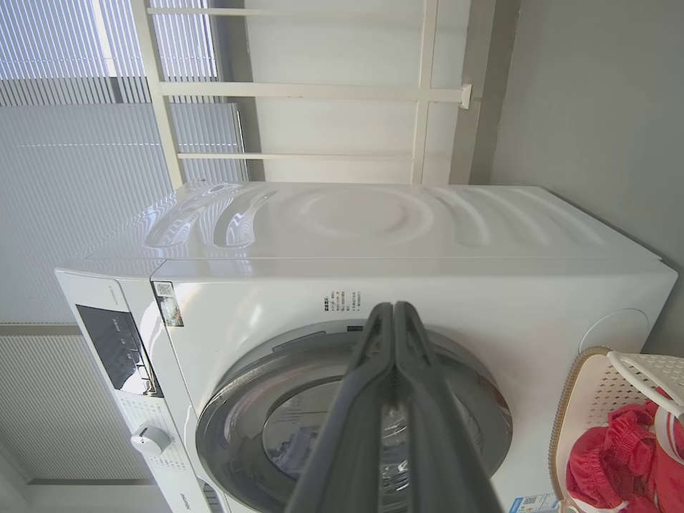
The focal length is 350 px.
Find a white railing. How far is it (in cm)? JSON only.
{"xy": [422, 95], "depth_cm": 103.5}
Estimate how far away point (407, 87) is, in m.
1.026
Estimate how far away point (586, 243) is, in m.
0.497
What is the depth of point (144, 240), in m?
0.475
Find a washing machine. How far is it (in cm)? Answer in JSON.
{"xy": [223, 296], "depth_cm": 40.5}
